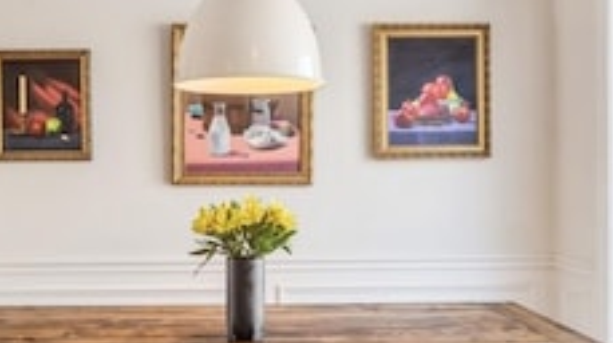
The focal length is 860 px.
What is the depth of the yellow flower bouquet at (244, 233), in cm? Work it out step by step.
Opposite edges: (190, 230), (298, 224)
Actual size ≈ 29.9 cm
Size in the image = √((298 − 190)² + (230 − 224)²) = 108 px
Distance from the camera = focal length × actual size ÷ size in the image = 860 × 29.9 ÷ 108 = 238.1 cm
